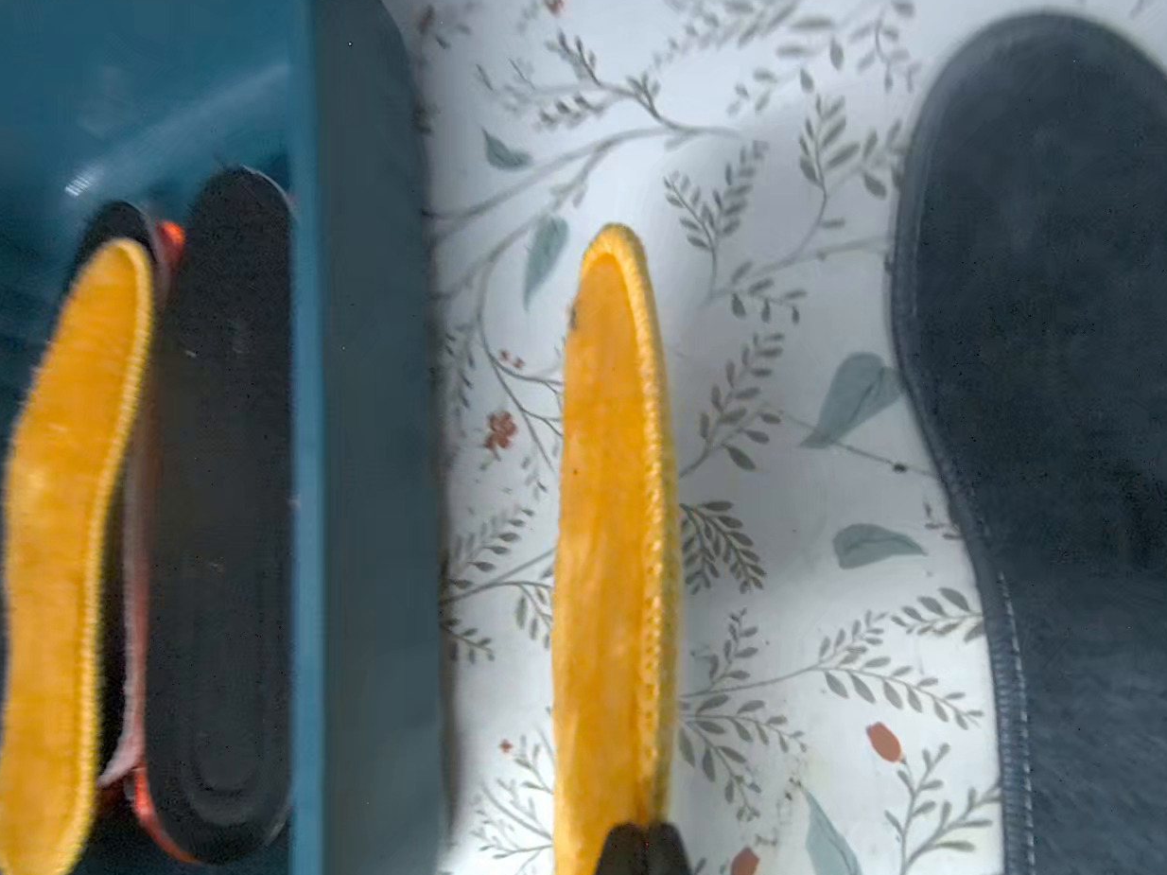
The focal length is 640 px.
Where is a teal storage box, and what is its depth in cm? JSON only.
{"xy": [146, 67], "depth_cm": 26.5}
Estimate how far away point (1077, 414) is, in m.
0.16
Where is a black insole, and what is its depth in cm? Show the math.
Pixel: (216, 697)
Endpoints: (215, 861), (222, 172)
Apparent size = sqrt((222 - 215)**2 + (861 - 172)**2) = 689 px
True size ~ 24.0 cm
Depth = focal length * true size / apparent size = 640 * 24.0 / 689 = 22.3 cm
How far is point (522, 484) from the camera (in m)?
0.22
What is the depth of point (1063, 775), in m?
0.15
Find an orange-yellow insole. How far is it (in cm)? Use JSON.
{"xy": [70, 437], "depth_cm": 25.5}
